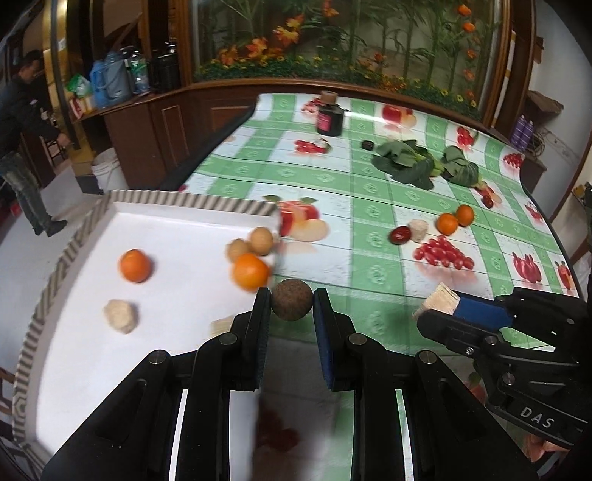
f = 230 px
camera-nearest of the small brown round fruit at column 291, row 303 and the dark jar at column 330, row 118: The small brown round fruit
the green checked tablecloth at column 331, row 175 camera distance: 0.342 meters
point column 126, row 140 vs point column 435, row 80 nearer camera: Point column 435, row 80
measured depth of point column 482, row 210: 0.320 meters
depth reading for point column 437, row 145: 0.468 meters
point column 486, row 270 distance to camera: 0.231 meters
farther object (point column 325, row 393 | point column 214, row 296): Point column 214, row 296
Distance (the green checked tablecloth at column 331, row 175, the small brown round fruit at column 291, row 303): 0.268 meters
